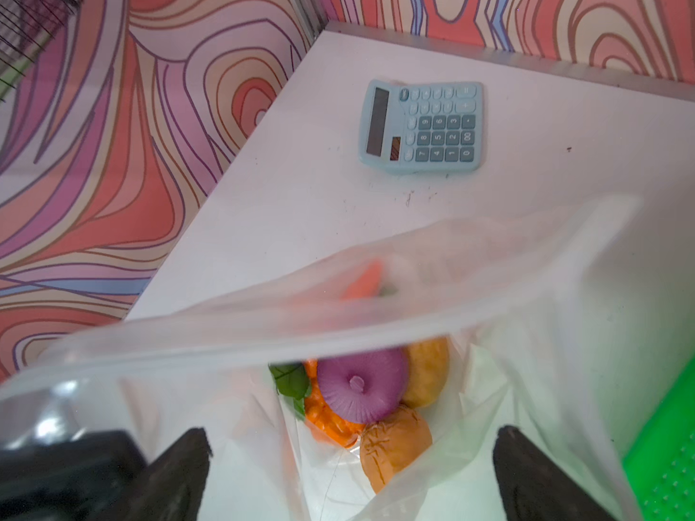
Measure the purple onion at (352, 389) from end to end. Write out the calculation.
True size ~ 6.8 cm
Endpoints: (322, 395), (407, 380)
Apparent size = sqrt((407 - 322)**2 + (395 - 380)**2) = 86 px
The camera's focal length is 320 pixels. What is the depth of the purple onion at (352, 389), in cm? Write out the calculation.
Depth = focal length * true size / apparent size = 320 * 6.8 / 86 = 25.3 cm
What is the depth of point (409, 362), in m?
0.268
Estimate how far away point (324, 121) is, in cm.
49.0
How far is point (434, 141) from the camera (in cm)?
38.7
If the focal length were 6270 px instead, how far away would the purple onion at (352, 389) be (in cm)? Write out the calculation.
Depth = focal length * true size / apparent size = 6270 * 6.8 / 86 = 495.8 cm
